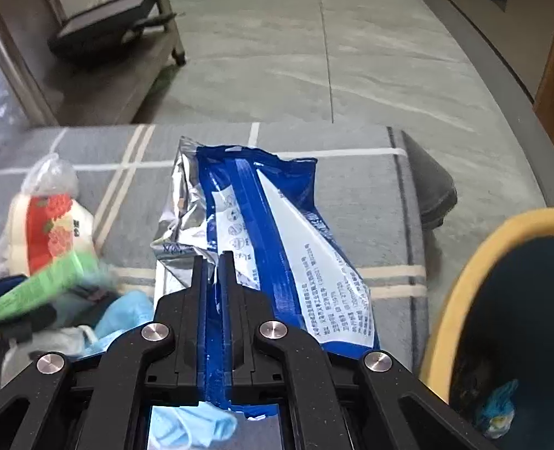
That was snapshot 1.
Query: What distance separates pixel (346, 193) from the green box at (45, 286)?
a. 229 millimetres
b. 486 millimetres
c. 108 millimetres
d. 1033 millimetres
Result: a
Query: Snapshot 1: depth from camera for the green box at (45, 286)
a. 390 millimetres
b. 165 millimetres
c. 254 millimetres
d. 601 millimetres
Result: b
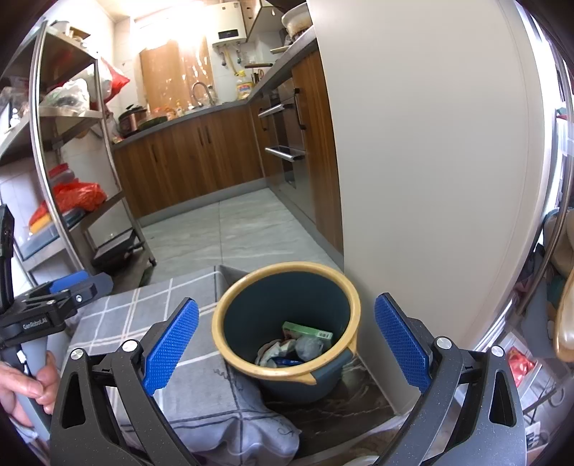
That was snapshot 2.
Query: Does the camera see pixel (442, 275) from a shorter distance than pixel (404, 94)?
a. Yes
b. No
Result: b
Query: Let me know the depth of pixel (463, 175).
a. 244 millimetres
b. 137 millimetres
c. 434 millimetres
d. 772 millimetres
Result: b
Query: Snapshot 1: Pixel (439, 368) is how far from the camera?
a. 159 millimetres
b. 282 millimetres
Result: a
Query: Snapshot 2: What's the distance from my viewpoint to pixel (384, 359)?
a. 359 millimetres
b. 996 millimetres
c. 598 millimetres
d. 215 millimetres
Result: a
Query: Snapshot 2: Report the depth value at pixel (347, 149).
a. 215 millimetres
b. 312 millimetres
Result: b
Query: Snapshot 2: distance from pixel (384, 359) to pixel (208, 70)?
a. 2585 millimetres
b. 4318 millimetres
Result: a
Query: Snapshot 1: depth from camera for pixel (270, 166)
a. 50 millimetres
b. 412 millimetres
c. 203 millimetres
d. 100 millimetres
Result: c
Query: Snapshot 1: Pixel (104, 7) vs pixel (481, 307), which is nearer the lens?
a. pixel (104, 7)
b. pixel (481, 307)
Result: b
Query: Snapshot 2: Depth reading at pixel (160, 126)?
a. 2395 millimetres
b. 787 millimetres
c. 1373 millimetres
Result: c
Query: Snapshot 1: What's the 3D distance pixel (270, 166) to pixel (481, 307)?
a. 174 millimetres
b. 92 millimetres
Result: a
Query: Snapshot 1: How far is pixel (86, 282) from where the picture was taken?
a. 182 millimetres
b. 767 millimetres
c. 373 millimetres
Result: a
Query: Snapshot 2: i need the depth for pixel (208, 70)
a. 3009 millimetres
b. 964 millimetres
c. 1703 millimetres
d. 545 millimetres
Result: c
